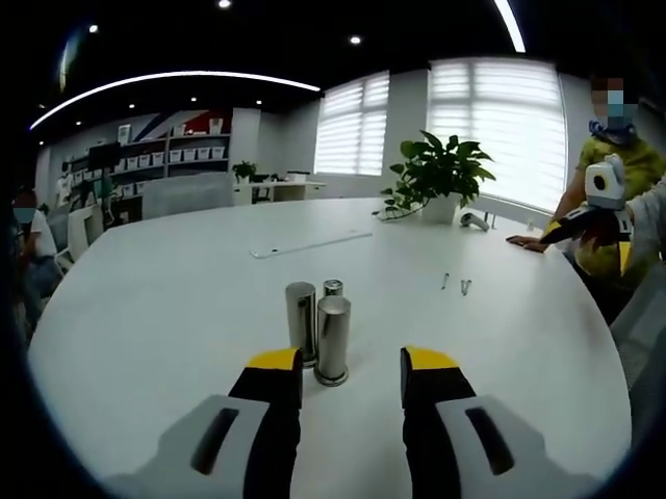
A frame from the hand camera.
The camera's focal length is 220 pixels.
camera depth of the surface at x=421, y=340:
18.6 centimeters
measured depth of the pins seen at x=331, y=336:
12.5 centimeters
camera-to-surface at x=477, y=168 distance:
64.2 centimeters
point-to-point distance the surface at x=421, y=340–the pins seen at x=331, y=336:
10.4 centimeters
